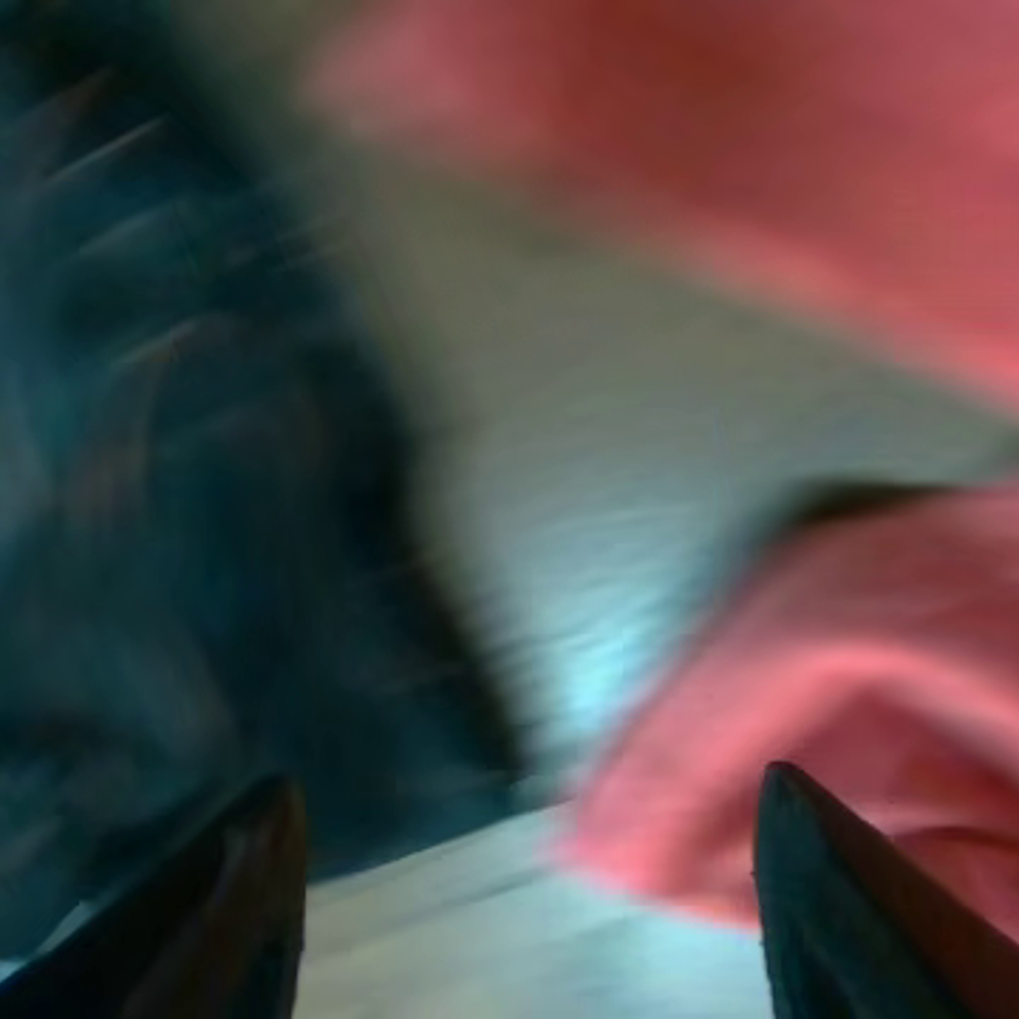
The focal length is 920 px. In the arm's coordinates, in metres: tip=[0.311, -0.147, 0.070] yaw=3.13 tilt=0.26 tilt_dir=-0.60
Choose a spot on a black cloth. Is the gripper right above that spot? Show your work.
Black cloth: pixel (32, 598)
Spot straight below the gripper: (621, 575)
Error right in the image ≈ -0.133 m
Error up in the image ≈ -0.018 m
Image right, in the arm's axes = (cos(yaw), sin(yaw)) = (cos(3.13), sin(3.13)) = (-1.000, 0.012)
Image up, in the arm's axes = (-sin(yaw), cos(yaw)) = (-0.012, -1.000)
Move = error right × image right + error up × image up = -0.133 × (-1.000, 0.012) + (-0.018) × (-0.012, -1.000) = (0.133, 0.016) m
New position = tip + move = (0.311, -0.147) + (0.133, 0.016) = (0.444, -0.131) m
Length of the move = √(0.133² + 0.016²) = 0.134 m
Lined up (within 0.02 m)? 0.134 ≥ 0.02, so no
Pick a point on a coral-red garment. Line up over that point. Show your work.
Coral-red garment: pixel (1014, 655)
Spot straight below the gripper: (621, 575)
Error right in the image ≈ 0.066 m
Error up in the image ≈ -0.005 m
Image right, in the arm's axes = (cos(yaw), sin(yaw)) = (cos(3.13), sin(3.13)) = (-1.000, 0.012)
Image up, in the arm's axes = (-sin(yaw), cos(yaw)) = (-0.012, -1.000)
Move = error right × image right + error up × image up = 0.066 × (-1.000, 0.012) + (-0.005) × (-0.012, -1.000) = (-0.066, 0.006) m
New position = tip + move = (0.311, -0.147) + (-0.066, 0.006) = (0.245, -0.141) m
Length of the move = √((-0.066)² + 0.006²) = 0.066 m
Already lined up (within 0.02 m)? 0.066 ≥ 0.02, so no
